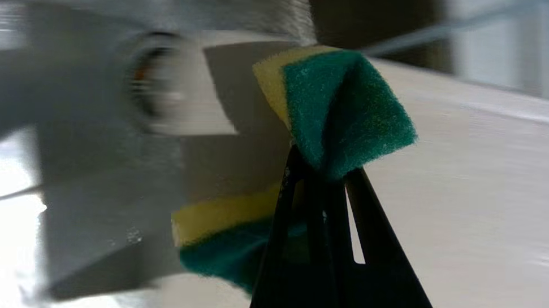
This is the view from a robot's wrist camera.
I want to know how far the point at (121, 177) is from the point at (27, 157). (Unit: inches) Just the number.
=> 4
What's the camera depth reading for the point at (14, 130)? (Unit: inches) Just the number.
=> 14
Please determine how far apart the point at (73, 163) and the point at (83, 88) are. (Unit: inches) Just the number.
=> 3
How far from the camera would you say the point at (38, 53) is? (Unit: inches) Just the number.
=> 14
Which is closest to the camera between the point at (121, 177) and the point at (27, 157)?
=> point at (27, 157)
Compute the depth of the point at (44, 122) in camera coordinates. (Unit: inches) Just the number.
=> 15
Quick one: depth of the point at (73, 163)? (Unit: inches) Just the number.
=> 15
